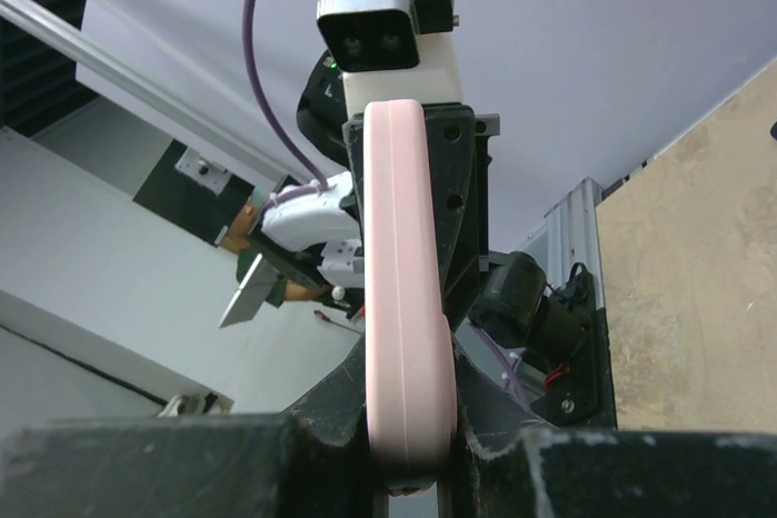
I'd like to know the width of the pink phone case.
=> 1.2 centimeters
How far away does the pink phone case sit from the point where this was shot?
[a] 7.4 centimeters
[b] 3.9 centimeters
[c] 2.0 centimeters
[d] 1.1 centimeters
=> a
